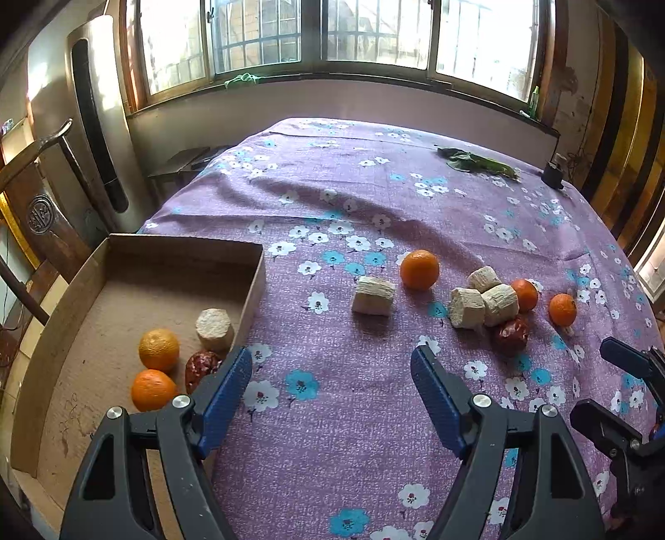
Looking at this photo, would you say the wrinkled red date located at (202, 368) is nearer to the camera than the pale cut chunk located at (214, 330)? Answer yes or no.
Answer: yes
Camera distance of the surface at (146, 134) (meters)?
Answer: 1.232 m
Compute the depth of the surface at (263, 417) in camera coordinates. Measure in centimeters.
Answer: 15.2 cm
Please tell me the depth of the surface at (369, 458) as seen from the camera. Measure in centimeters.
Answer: 13.4 cm
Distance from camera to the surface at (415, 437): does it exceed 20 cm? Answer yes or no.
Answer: no
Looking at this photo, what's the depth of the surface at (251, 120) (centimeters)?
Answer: 117.1 cm
